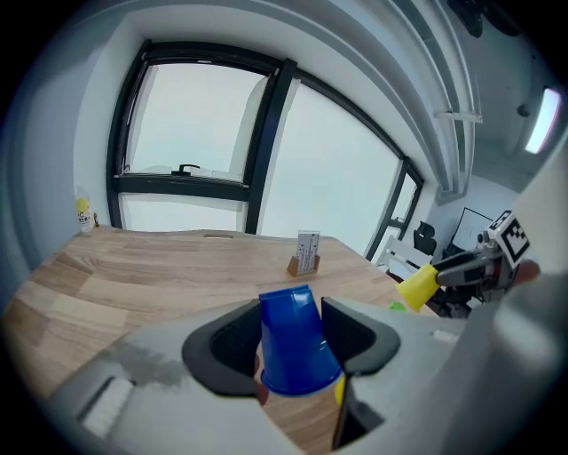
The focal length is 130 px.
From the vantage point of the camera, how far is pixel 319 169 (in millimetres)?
957

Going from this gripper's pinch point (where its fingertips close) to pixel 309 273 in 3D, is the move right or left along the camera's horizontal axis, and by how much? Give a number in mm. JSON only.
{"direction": "right", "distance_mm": 65}

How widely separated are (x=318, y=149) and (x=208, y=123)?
29.40 inches

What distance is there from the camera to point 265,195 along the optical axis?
34.48 inches

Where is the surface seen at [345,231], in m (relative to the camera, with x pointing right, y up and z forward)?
(0.618, -0.003, 1.359)

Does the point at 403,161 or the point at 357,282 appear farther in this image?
the point at 403,161

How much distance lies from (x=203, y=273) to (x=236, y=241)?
0.214 meters

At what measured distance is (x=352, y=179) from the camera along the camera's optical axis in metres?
1.121

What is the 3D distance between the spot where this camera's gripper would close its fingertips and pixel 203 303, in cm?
25.1

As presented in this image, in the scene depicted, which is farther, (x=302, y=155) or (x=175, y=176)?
(x=302, y=155)

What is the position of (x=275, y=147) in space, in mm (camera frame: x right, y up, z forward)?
(-76, 536, 769)

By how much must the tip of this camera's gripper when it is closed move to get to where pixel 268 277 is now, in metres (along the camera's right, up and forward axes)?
(-0.063, -0.082, 0.265)

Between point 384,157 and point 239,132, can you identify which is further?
point 384,157

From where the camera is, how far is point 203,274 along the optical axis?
12.46 inches

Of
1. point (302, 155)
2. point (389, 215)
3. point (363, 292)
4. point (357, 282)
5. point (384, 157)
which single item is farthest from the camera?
point (389, 215)

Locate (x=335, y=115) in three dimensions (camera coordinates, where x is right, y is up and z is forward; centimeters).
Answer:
(37.1, 88.7, 81.0)

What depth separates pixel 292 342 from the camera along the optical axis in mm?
82

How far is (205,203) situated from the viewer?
72.3cm

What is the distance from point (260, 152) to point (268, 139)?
0.275 feet

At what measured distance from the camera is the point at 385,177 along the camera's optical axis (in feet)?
4.252

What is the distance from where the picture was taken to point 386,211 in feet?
4.855

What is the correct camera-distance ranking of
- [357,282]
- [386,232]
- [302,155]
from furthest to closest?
[386,232] → [302,155] → [357,282]

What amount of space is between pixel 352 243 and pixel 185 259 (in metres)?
1.593

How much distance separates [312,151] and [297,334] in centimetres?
104.2

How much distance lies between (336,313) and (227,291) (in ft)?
0.963

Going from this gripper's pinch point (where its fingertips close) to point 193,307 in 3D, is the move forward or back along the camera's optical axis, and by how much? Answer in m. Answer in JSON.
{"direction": "forward", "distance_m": 0.114}

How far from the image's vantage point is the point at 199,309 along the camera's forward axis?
223 millimetres
